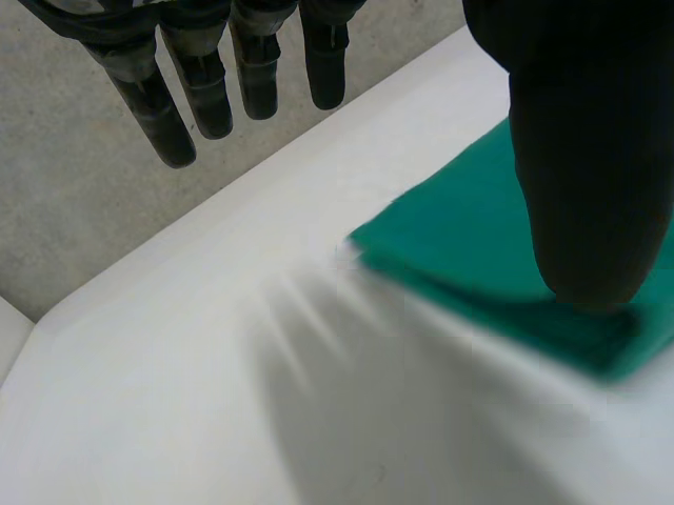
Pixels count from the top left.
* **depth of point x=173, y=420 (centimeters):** 24.4
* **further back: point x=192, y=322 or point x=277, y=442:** point x=192, y=322
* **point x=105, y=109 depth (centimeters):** 56.2
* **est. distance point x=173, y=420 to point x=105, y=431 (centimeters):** 6.5
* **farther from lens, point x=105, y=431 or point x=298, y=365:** point x=105, y=431
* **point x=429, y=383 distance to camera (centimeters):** 17.4
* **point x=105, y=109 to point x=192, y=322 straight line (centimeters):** 39.5
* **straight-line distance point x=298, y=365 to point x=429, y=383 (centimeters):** 7.9
